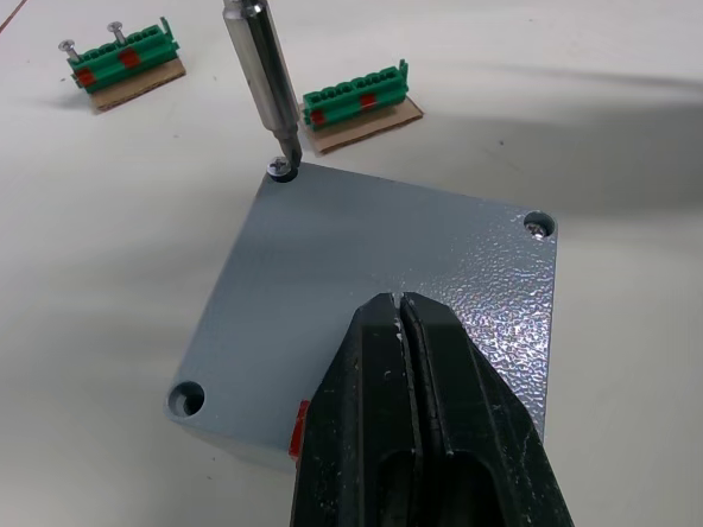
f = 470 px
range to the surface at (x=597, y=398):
14.7 centimeters
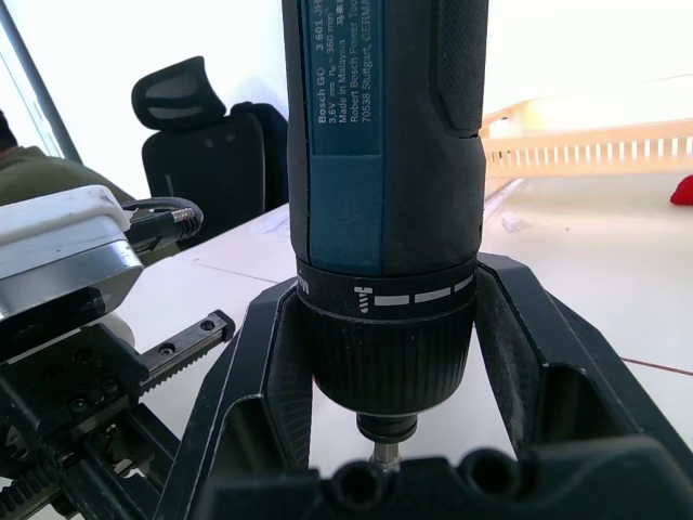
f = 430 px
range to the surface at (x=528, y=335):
6.4 centimeters
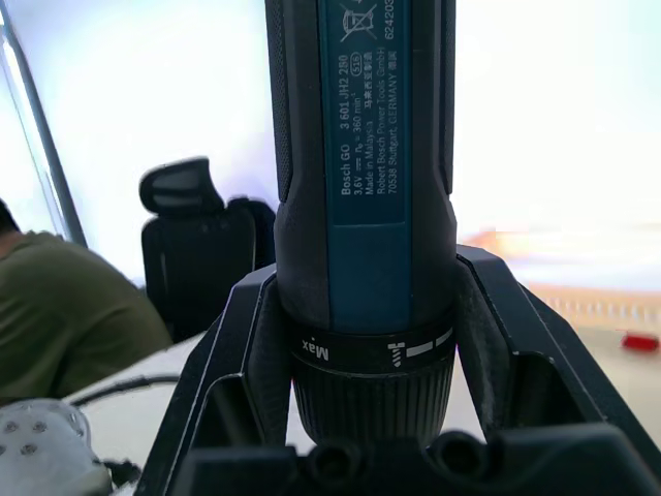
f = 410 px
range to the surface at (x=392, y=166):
6.6 centimeters
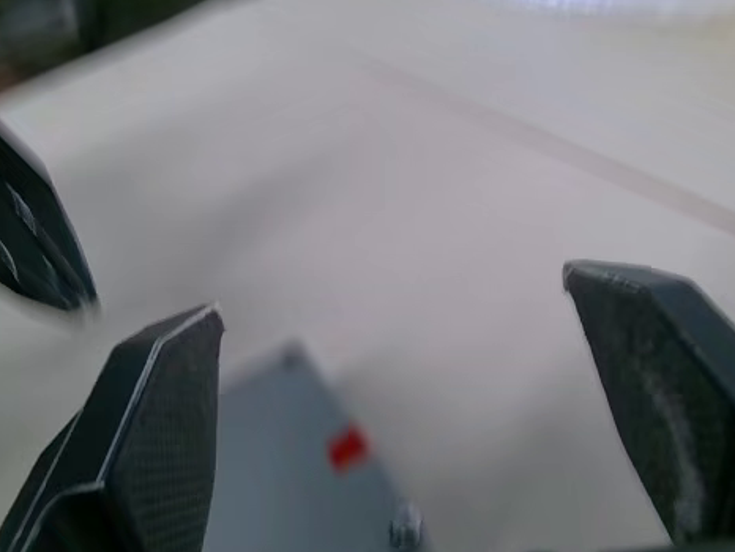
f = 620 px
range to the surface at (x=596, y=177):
30.7 centimeters
